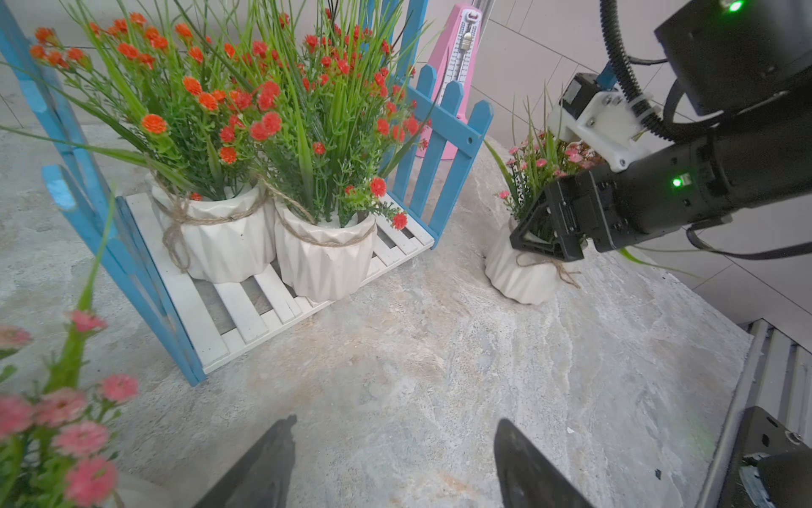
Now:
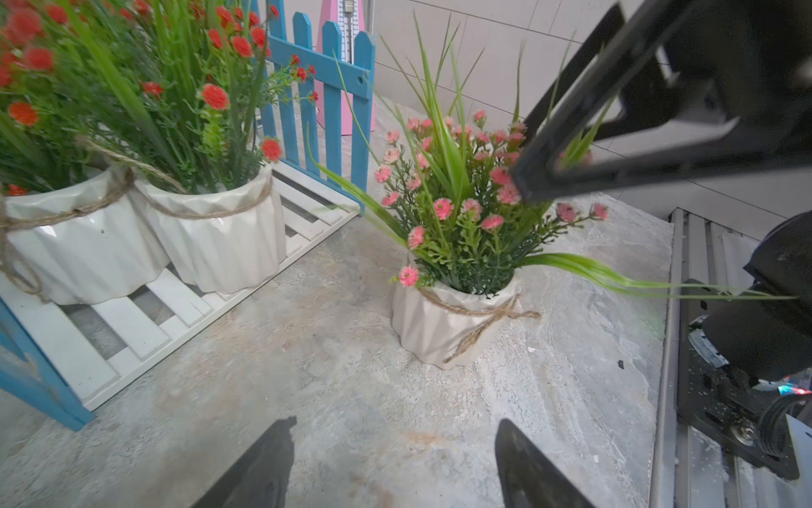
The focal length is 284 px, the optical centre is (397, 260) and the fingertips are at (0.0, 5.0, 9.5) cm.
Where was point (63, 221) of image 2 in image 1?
[219, 223]
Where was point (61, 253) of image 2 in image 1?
[209, 245]
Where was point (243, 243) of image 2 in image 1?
[342, 269]
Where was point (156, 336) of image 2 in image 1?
[258, 325]
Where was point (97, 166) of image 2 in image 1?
[250, 183]
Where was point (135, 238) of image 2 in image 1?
[259, 241]
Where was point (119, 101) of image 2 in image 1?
[297, 160]
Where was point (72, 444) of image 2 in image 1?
[189, 396]
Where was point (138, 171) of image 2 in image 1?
[283, 199]
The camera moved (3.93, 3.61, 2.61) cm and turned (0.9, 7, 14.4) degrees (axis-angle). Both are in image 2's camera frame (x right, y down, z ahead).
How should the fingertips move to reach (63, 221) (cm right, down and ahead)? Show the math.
Same point in image 1: (219, 223)
Lens distortion: small
Corrected for the turn = (219, 223) rotated by (-0.9, -7, -14.4) degrees = (163, 278)
Disparity in x = 163 - 63 = 100 px
Pixels from centre = 163 - 397 = -234 px
Depth = (focal length · move right - pixels from centre · move ahead) / disparity = (284 · 3.93 - (-234) · 2.61) / 100 = (1116.12 - (-610.74)) / 100 = 1726.86 / 100 = 17.3 cm
Right of the camera = (x - centre x) · depth / focal length = (63 - 397) · 17.3 / 284 = -20.3 cm
Down from the camera = (y - centre y) · depth / focal length = (221 - 260) · 17.3 / 284 = -2.4 cm
Offset = (right, down, depth) - fingertips = (-20.3, -2.4, 17.3) - (0.0, 5.0, 9.5) = (-20.3, -7.4, 7.8) cm
Is that point where the fingertips would close? no
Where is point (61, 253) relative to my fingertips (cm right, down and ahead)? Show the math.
Same point in image 1: (209, 245)
Lens distortion: small
Corrected for the turn = (209, 245) rotated by (-0.9, -7, -14.4) degrees = (158, 305)
Disparity in x = 158 - 61 = 97 px
Pixels from centre = 158 - 397 = -239 px
Depth = (focal length · move right - pixels from centre · move ahead) / disparity = (284 · 3.93 - (-239) · 2.61) / 97 = (1116.12 - (-623.79)) / 97 = 1739.91 / 97 = 17.9 cm
Right of the camera = (x - centre x) · depth / focal length = (61 - 397) · 17.9 / 284 = -21.2 cm
Down from the camera = (y - centre y) · depth / focal length = (253 - 260) · 17.9 / 284 = -0.4 cm
Offset = (right, down, depth) - fingertips = (-21.2, -0.4, 17.9) - (0.0, 5.0, 9.5) = (-21.2, -5.4, 8.4) cm
Is that point where the fingertips would close? no
